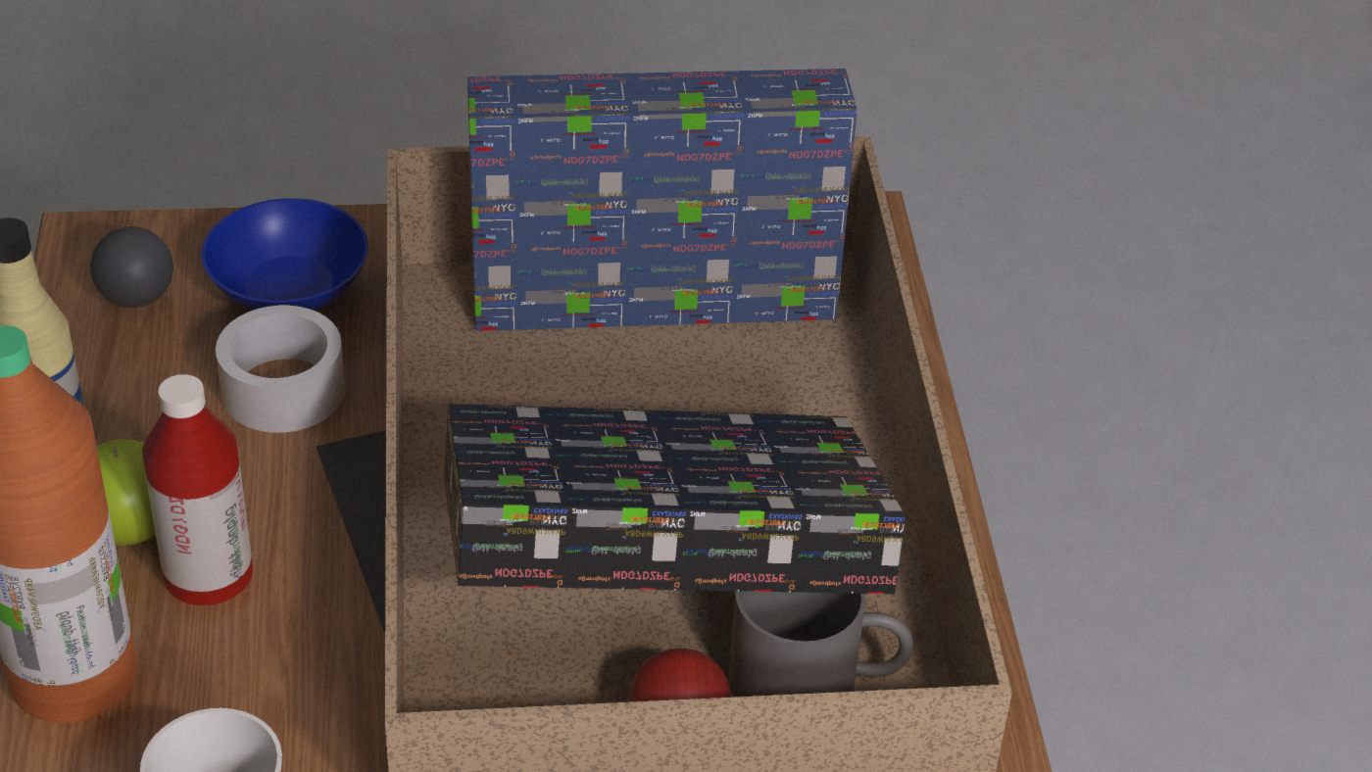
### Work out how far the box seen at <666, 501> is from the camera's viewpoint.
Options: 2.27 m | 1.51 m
1.51 m

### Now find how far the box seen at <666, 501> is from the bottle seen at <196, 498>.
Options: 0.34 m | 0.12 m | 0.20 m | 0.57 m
0.34 m

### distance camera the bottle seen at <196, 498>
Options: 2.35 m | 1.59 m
1.59 m

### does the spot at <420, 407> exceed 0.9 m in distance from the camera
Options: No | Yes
Yes

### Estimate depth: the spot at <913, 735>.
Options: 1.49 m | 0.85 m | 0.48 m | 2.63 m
1.49 m

